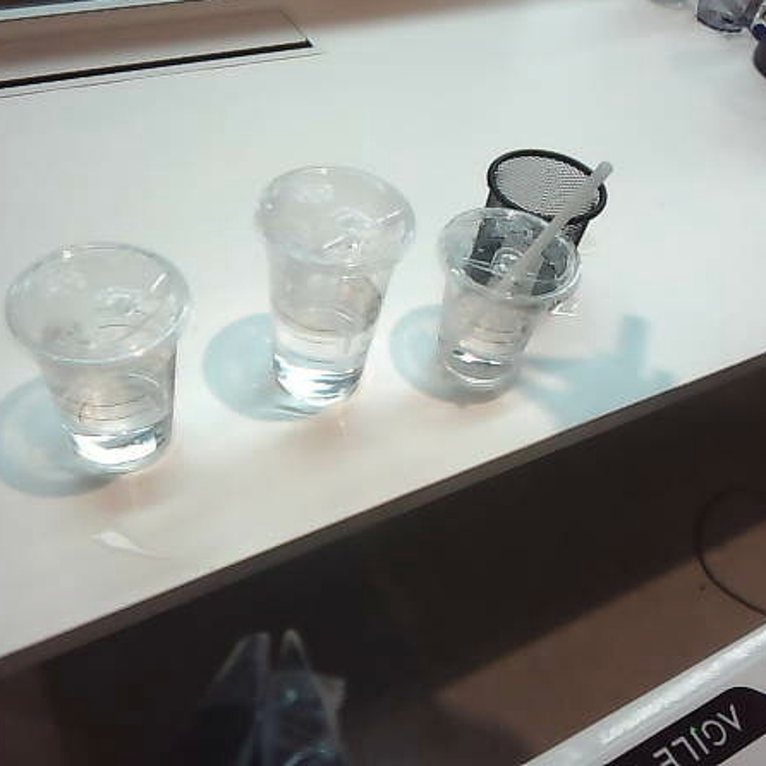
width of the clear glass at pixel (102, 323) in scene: 0.086 meters
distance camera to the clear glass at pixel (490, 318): 0.525 meters
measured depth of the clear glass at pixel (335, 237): 0.462 meters
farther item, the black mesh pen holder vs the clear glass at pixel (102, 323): the black mesh pen holder
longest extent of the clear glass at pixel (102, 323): 0.135 meters
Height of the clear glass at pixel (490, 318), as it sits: 0.111 meters
